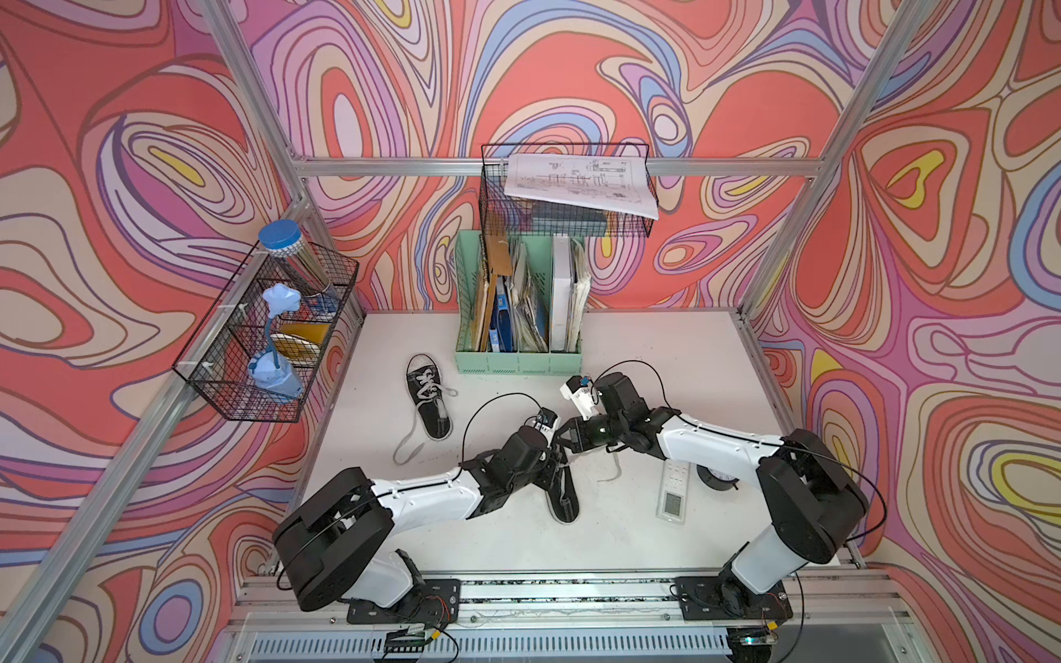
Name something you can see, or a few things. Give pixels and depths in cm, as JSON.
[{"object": "white remote control", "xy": [672, 496], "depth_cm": 86.1}, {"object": "aluminium base rail", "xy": [874, 624], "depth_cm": 73.1}, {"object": "blue lidded jar", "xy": [283, 240], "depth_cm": 70.2}, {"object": "white book in organizer", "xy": [560, 267], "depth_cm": 94.6}, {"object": "white printed paper sheet", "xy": [623, 183], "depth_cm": 85.1}, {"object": "green perforated file organizer", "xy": [536, 250], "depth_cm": 108.0}]
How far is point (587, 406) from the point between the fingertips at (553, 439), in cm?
11.4
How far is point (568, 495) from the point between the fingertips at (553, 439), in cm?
11.9
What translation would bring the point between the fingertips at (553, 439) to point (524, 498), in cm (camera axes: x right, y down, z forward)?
-6.3, 13.1, 1.5
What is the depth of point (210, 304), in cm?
66.2
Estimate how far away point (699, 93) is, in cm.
82.6
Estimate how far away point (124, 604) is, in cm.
54.7
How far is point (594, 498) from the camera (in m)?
0.88
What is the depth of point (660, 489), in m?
0.88
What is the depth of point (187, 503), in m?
0.66
